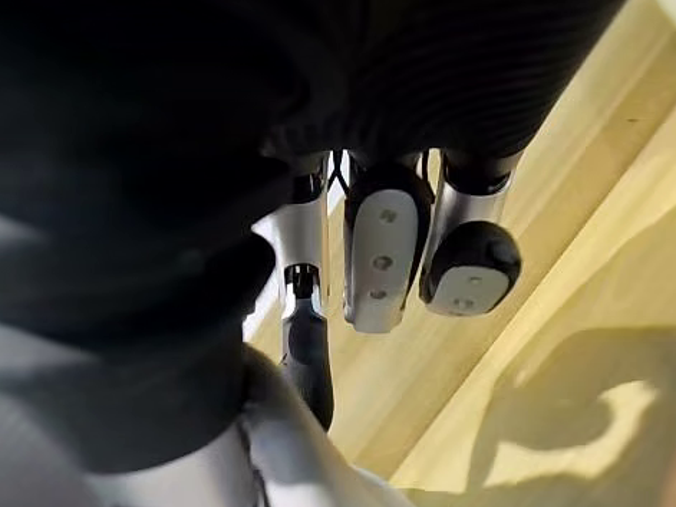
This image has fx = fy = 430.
Work out how far the point at (x=503, y=134) is from the camera's viewpoint. I need it in inches.
Answer:
~3.2 inches
Work out how far the point at (x=125, y=356) is from the camera's viewpoint. I need it in inches.
Answer:
~2.0 inches
Work out how far the point at (x=270, y=29) is from the camera's viewpoint. I need it in inches.
Answer:
~1.8 inches
Work out how far the point at (x=517, y=418) is from the camera's viewpoint. I need it in inches.
Answer:
~4.1 inches
